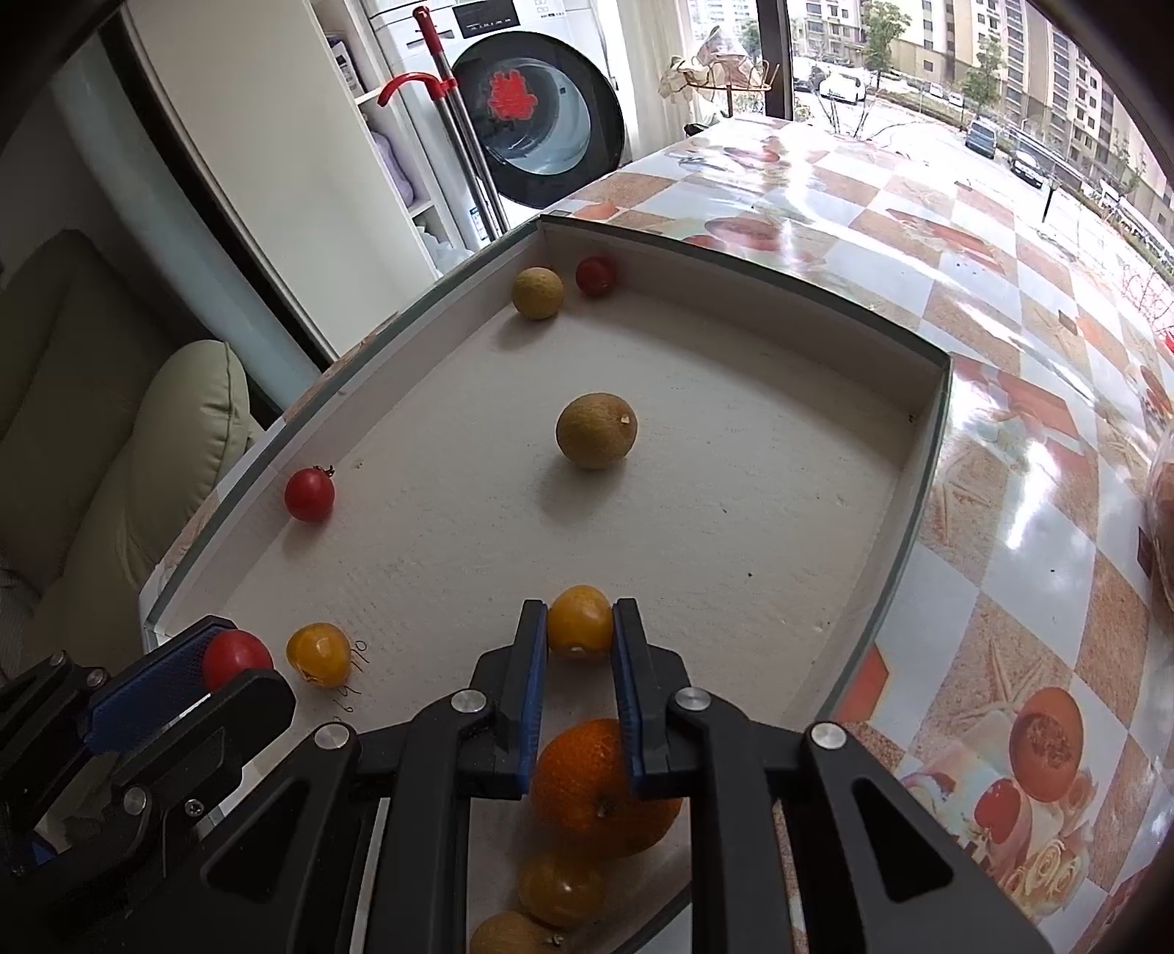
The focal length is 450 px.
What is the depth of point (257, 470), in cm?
15.8
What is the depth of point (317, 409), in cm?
17.0
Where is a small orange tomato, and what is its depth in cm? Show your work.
Position in the image: (580, 627)
Endpoints: (580, 585), (580, 657)
Size in pixels = 657 − 585 = 72 px
Real size ≈ 1.9 cm
Depth = focal length × real size ÷ size in pixels = 450 × 1.9 ÷ 72 = 11.9 cm
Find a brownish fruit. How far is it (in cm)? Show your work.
Position in the image: (596, 425)
Endpoints: (568, 458), (625, 401)
Size in pixels = √((625 − 568)² + (458 − 401)²) = 81 px
Real size ≈ 2.6 cm
Depth = focal length × real size ÷ size in pixels = 450 × 2.6 ÷ 81 = 14.4 cm
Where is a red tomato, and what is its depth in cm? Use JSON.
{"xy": [312, 488], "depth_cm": 16.5}
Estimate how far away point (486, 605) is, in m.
0.142
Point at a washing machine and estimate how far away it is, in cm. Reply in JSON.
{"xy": [548, 160], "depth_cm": 82.6}
